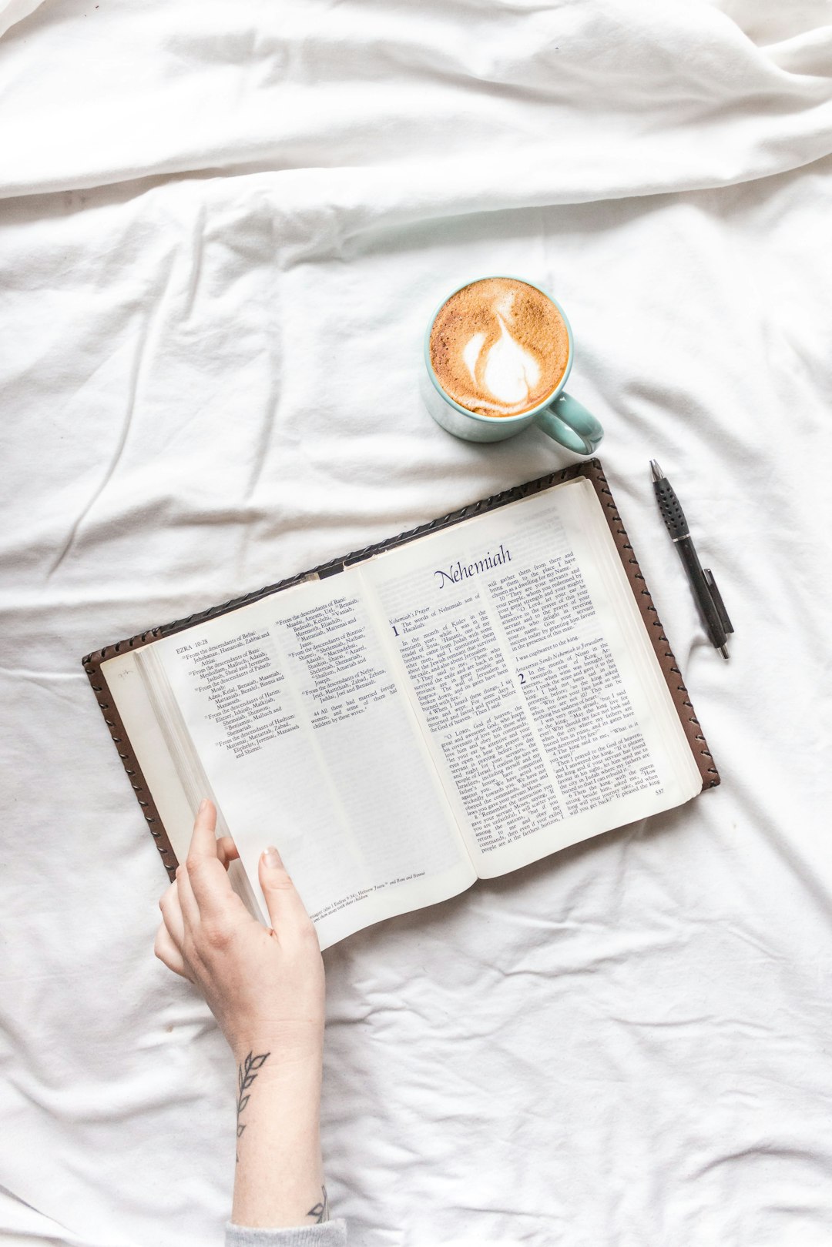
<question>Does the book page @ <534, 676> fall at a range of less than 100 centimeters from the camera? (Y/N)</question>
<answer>Y.</answer>
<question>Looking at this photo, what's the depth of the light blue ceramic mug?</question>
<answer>69.9 centimeters.</answer>
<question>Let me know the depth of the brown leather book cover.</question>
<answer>73.3 centimeters.</answer>
